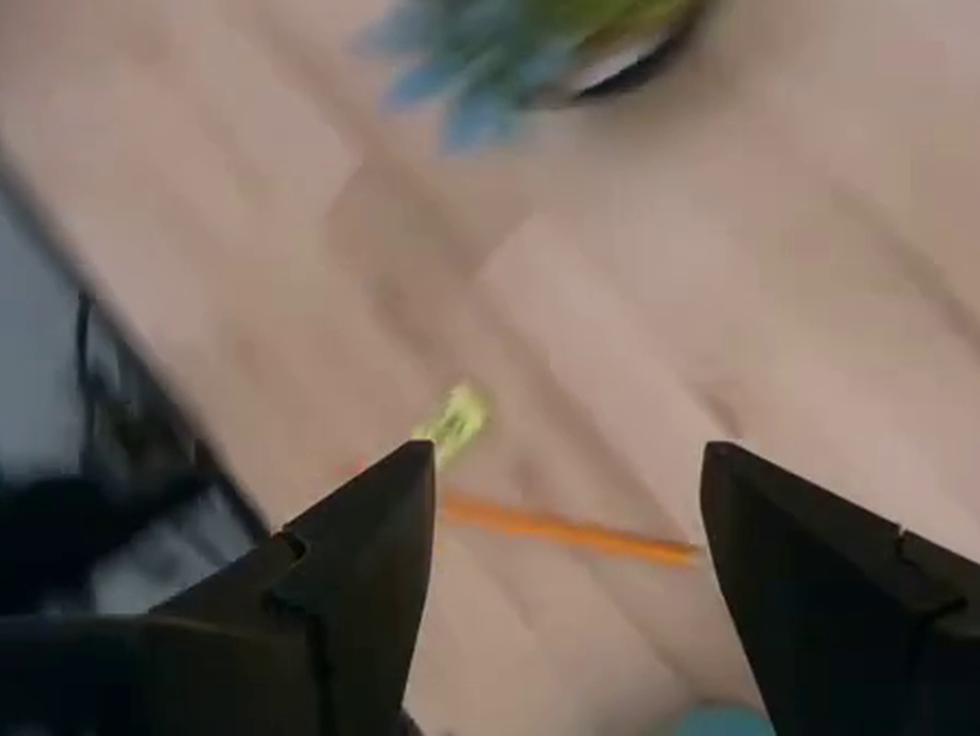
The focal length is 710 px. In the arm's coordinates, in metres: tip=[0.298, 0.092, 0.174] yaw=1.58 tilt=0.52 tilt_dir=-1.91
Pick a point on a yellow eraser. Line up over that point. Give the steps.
Yellow eraser: pixel (452, 422)
Where the gripper would land: (765, 318)
Error right in the picture ~ -0.136 m
Error up in the picture ~ -0.058 m
Picture right, in the arm's axes = (cos(yaw), sin(yaw)) = (cos(1.58), sin(1.58)) = (-0.009, 1.000)
Picture up, in the arm's axes = (-sin(yaw), cos(yaw)) = (-1.000, -0.009)
Move = error right * picture right + error up * picture up = -0.136 * (-0.009, 1.000) + (-0.058) * (-1.000, -0.009) = (0.059, -0.135) m
New position = tip + move = (0.298, 0.092) + (0.059, -0.135) = (0.357, -0.043) m
Distance to move = sqrt(0.059**2 + (-0.135)**2) = 0.147 m
Lined up already (within 0.02 m)? 0.147 >= 0.02, so no
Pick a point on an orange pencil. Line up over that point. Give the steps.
Orange pencil: pixel (568, 529)
Where the gripper would land: (765, 318)
Error right in the picture ~ -0.077 m
Error up in the picture ~ -0.100 m
Picture right, in the arm's axes = (cos(yaw), sin(yaw)) = (cos(1.58), sin(1.58)) = (-0.009, 1.000)
Picture up, in the arm's axes = (-sin(yaw), cos(yaw)) = (-1.000, -0.009)
Move = error right * picture right + error up * picture up = -0.077 * (-0.009, 1.000) + (-0.100) * (-1.000, -0.009) = (0.101, -0.076) m
New position = tip + move = (0.298, 0.092) + (0.101, -0.076) = (0.399, 0.016) m
Distance to move = sqrt(0.101**2 + (-0.076)**2) = 0.126 m
Lined up already (within 0.02 m)? 0.126 >= 0.02, so no
